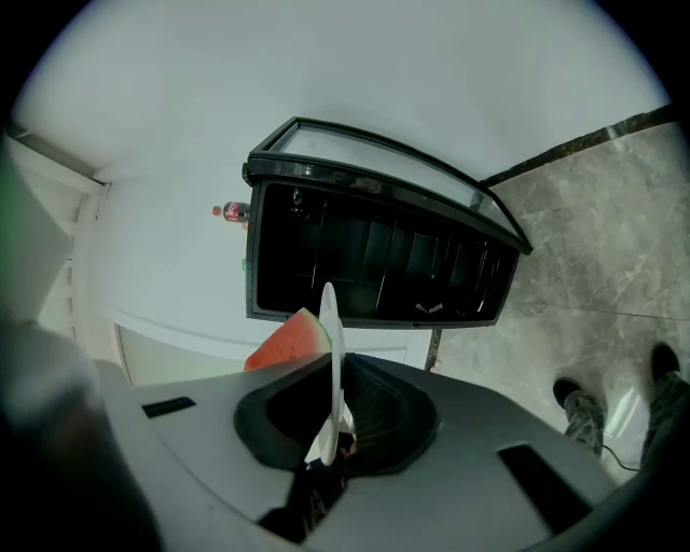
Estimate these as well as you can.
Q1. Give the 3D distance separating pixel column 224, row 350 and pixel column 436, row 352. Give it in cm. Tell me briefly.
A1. I'd say 133.9 cm.

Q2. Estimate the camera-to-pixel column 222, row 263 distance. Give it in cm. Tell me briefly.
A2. It's 66.7 cm away.

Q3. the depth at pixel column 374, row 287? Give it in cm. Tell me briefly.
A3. The depth is 73.6 cm.

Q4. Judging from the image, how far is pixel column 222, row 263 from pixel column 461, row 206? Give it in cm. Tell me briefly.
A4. They're about 95.7 cm apart.

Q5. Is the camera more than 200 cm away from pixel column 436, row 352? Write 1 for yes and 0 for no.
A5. 0

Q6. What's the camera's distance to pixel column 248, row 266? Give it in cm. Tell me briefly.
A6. Depth: 38.9 cm.

